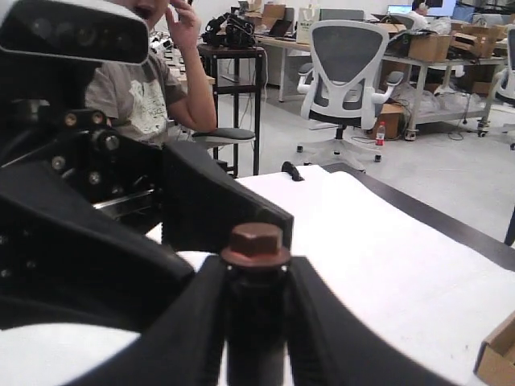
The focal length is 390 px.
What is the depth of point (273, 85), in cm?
417.0
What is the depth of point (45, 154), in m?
0.16
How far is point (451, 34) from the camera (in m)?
3.21
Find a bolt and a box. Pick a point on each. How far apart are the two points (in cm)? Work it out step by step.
Bolt: pixel (59, 158), depth: about 16.1 cm
Box: pixel (431, 47), depth: about 305.5 cm
Gap in the image plane: about 172.9 cm
Depth gap = 305.5 - 16.1 = 289.4 cm
Total distance = sqrt(gap in the image plane^2 + depth gap^2) = sqrt(172.9^2 + 289.4^2) = 337.1 cm
